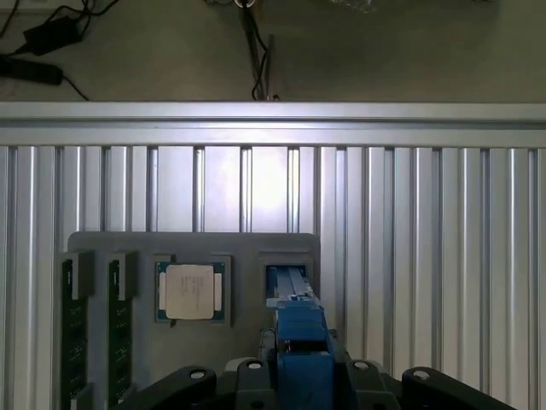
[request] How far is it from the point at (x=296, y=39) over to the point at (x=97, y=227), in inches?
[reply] 41 inches
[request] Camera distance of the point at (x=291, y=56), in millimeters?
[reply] 1111 millimeters
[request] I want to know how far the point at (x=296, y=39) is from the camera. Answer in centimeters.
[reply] 111 centimeters
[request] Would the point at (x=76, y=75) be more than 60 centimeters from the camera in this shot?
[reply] Yes
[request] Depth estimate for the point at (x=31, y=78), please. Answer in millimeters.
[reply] 1114 millimeters
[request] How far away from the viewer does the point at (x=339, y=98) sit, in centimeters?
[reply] 110 centimeters
